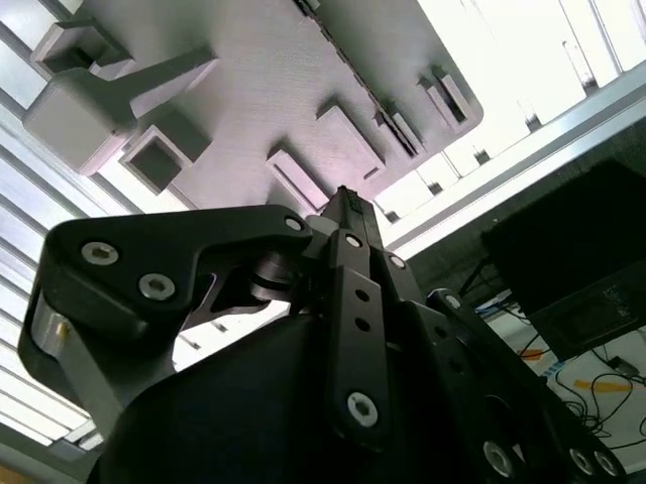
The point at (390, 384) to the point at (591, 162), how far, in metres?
1.293

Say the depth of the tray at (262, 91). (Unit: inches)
10.4

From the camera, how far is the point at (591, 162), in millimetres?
1106

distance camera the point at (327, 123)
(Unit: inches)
10.4

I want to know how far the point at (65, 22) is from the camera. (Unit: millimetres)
219

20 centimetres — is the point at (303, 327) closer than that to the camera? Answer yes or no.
yes

